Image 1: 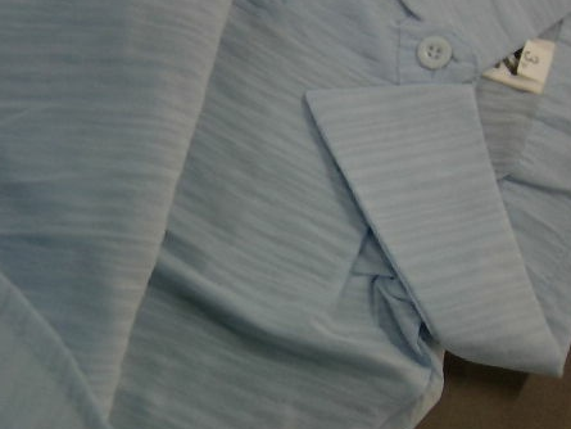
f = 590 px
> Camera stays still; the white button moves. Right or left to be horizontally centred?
left
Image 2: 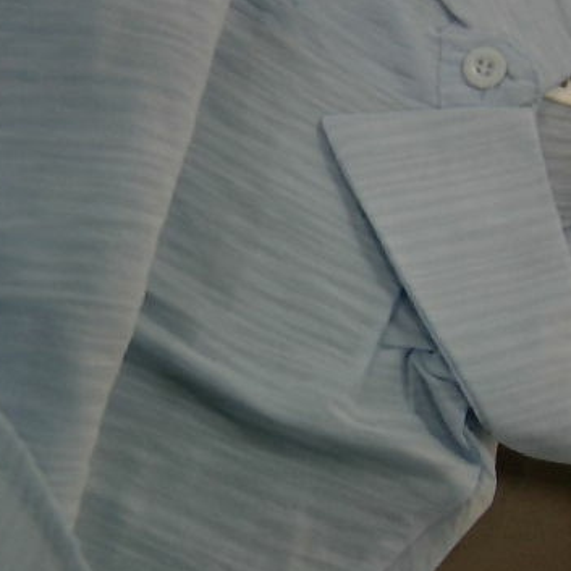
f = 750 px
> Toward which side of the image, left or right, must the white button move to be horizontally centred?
left
